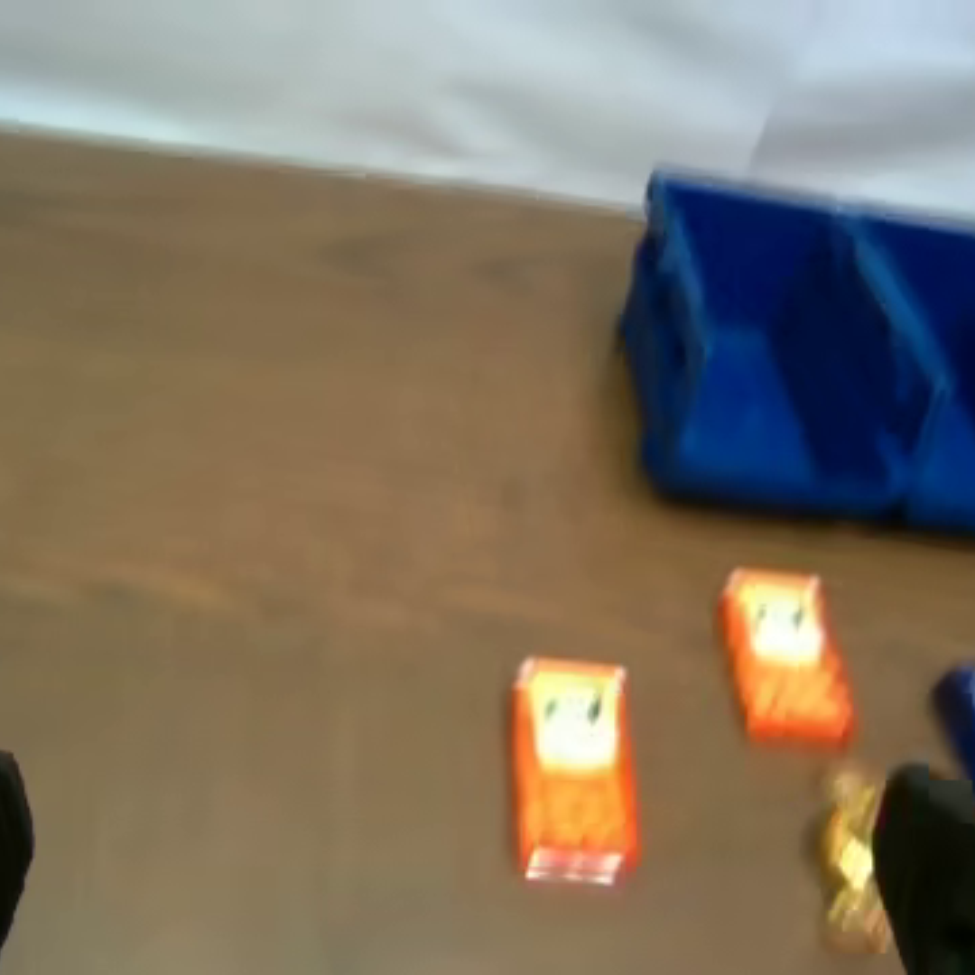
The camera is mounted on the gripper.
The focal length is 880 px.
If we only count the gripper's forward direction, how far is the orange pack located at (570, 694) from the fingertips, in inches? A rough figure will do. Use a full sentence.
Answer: The orange pack located at (570, 694) lies ahead of the gripper tips, along the gripper axis, by 7 in.
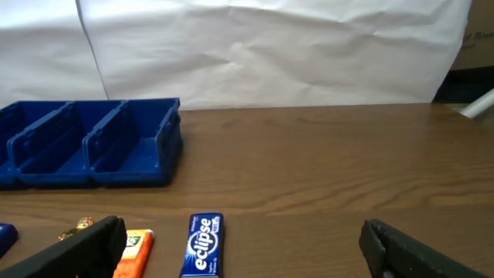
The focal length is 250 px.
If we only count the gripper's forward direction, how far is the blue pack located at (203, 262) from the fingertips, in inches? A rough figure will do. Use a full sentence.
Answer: The blue pack located at (203, 262) lies ahead of the gripper tips, along the gripper axis, by 3 in.
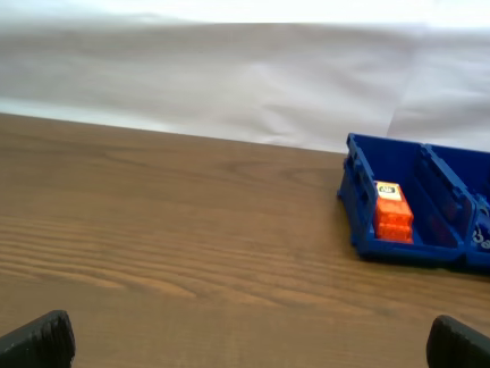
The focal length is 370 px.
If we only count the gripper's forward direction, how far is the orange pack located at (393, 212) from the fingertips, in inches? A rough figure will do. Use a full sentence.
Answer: The orange pack located at (393, 212) lies ahead of the gripper tips, along the gripper axis, by 11 in.
